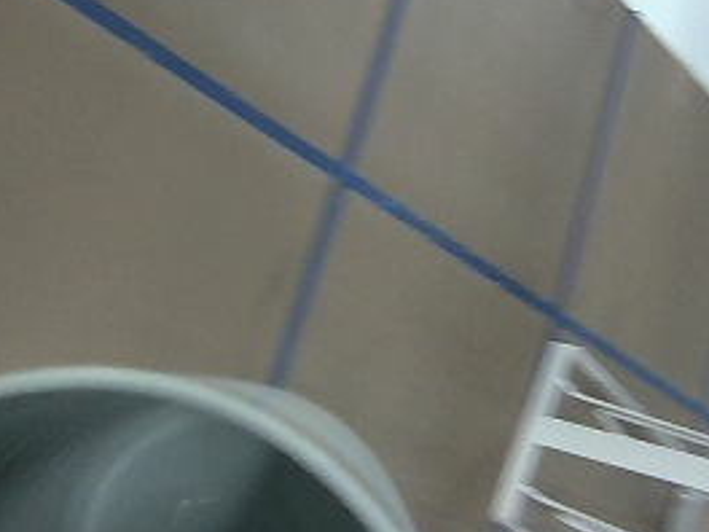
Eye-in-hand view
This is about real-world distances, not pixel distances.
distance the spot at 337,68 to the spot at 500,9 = 15.7 cm
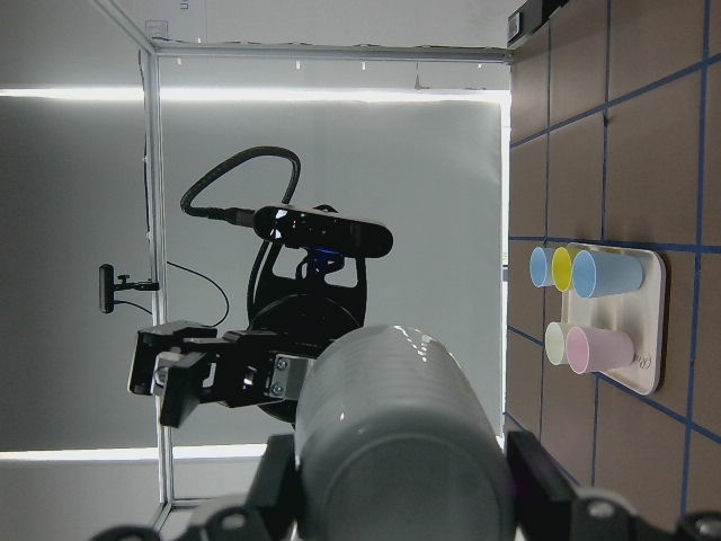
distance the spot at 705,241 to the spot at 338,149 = 160.4 cm
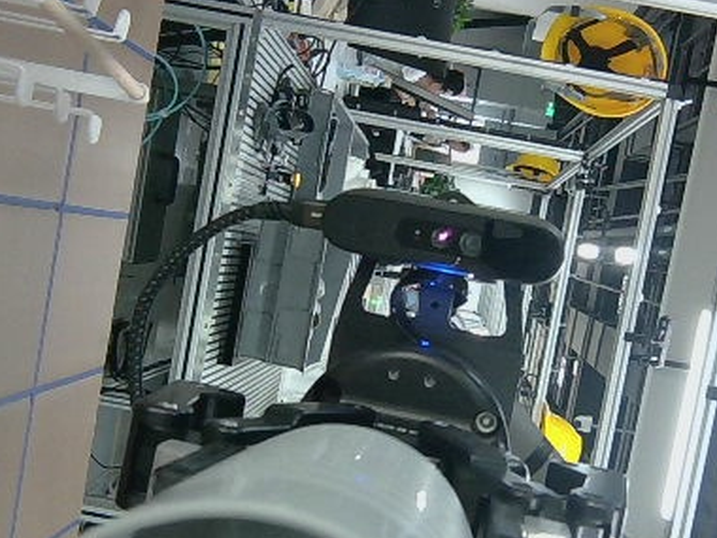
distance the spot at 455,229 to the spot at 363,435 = 15.0 cm
